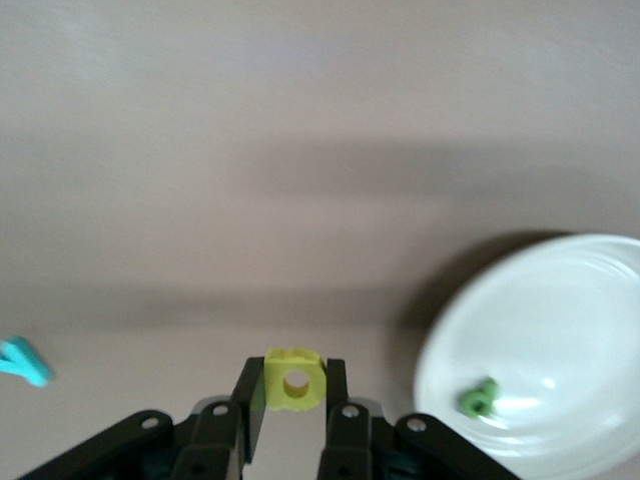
**Would you say the spot at pixel (x=47, y=309) lies more than 10 centimeters from where the camera is? Write 1 for yes and 0 for no.**
1

**What's the depth of the spot at pixel (x=419, y=279) in this frame, in centimeters?**
Approximately 25.1 centimeters

**From the camera's point of view, is the beige plate at (x=561, y=331) or the spot at pixel (x=105, y=231) farther away?**
The beige plate at (x=561, y=331)

**Of the spot at pixel (x=274, y=370) and the spot at pixel (x=156, y=369), which lies nearer to the camera?**
The spot at pixel (x=274, y=370)

**Of the spot at pixel (x=295, y=464) and the spot at pixel (x=134, y=216), which is a longer way from the camera?**
The spot at pixel (x=295, y=464)

**Let me check the distance from the spot at pixel (x=295, y=464) to the beige plate at (x=561, y=331). (Unit: centimeters)**
Approximately 22.0 centimeters

**Checking: how far is the spot at pixel (x=419, y=279) from the spot at pixel (x=274, y=370), in centimeters?**
Approximately 13.3 centimeters

**I want to know how far the spot at pixel (x=47, y=309) is from the spot at pixel (x=105, y=231). (Unit: centimeters)**
Approximately 6.6 centimeters

